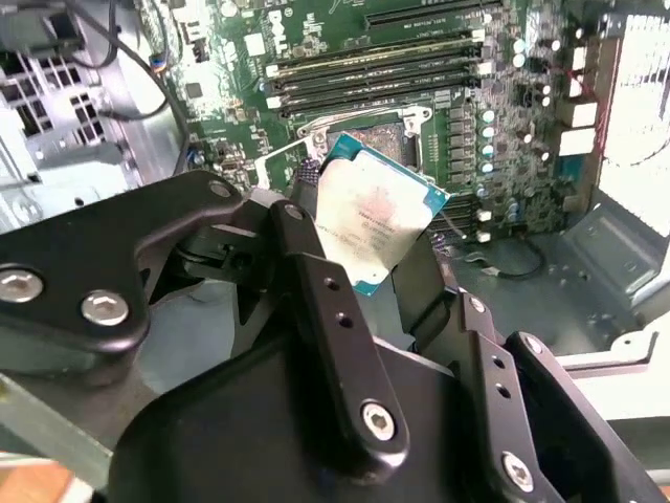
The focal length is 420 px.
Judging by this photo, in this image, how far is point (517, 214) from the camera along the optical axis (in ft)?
1.158

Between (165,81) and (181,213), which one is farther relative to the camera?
(165,81)

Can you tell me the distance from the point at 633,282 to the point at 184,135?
311 mm

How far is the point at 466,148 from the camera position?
32.4cm

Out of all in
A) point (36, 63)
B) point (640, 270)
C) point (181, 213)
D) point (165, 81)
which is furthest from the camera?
point (165, 81)

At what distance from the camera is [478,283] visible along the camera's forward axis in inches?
12.81

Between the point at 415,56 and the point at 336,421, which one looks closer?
the point at 336,421

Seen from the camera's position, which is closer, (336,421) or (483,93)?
(336,421)

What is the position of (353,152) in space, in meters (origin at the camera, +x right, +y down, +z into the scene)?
(0.007, -0.032, 0.138)

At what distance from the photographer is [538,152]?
32.1 centimetres

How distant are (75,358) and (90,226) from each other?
0.088 feet

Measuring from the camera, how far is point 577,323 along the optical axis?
263 millimetres

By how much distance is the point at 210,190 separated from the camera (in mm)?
102

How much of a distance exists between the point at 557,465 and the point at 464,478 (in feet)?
0.113

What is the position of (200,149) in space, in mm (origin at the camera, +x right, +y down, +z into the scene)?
(-106, -80, 330)

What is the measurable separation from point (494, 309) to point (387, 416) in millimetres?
254

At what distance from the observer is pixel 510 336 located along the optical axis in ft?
0.377

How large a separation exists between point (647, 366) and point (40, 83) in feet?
1.357

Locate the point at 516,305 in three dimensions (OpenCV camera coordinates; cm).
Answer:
(13.0, 4.0, 29.3)

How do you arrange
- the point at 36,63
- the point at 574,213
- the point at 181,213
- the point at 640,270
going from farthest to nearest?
the point at 574,213 > the point at 36,63 > the point at 640,270 > the point at 181,213

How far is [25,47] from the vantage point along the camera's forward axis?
22.6 centimetres

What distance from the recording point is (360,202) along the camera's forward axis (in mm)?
144

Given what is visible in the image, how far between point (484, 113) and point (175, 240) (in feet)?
0.911
